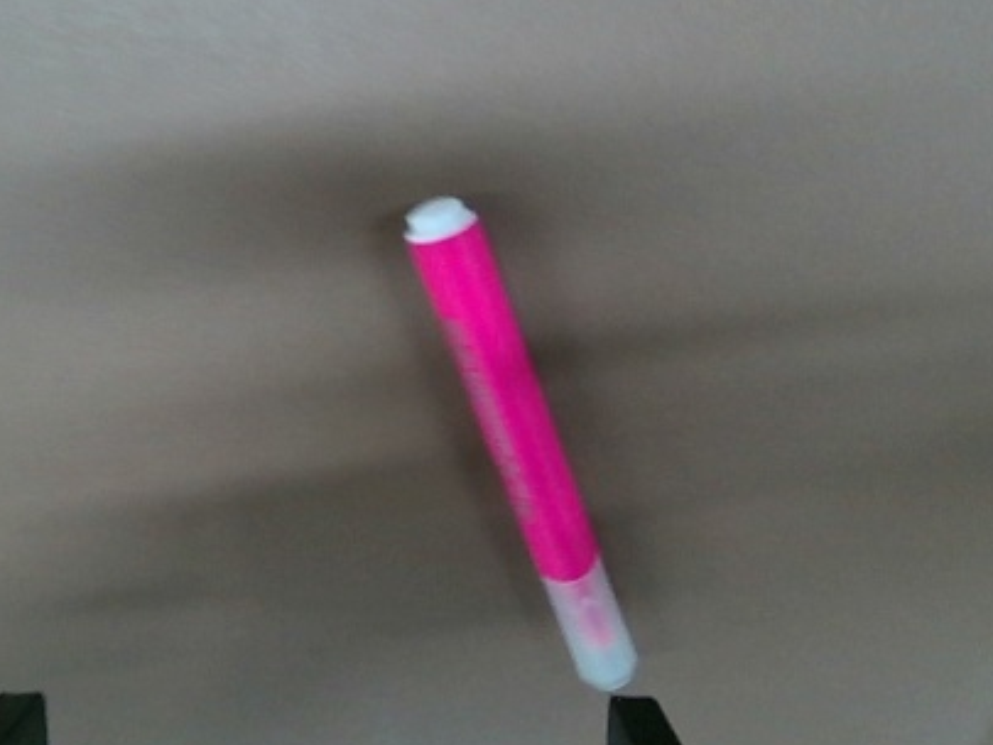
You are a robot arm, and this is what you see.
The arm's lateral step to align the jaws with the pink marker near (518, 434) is 4 cm right.
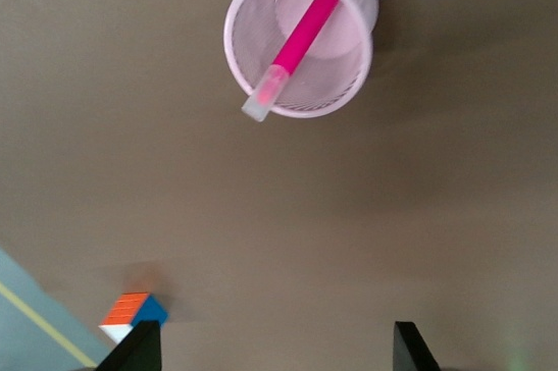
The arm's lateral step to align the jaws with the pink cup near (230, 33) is 3 cm left.
